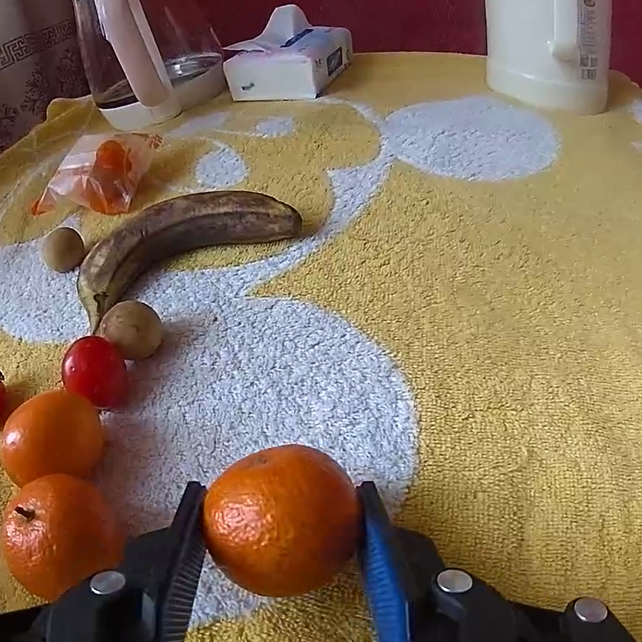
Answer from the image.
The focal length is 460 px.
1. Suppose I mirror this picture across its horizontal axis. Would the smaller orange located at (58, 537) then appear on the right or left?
left
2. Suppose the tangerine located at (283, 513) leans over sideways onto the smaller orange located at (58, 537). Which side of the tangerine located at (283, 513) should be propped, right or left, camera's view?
left
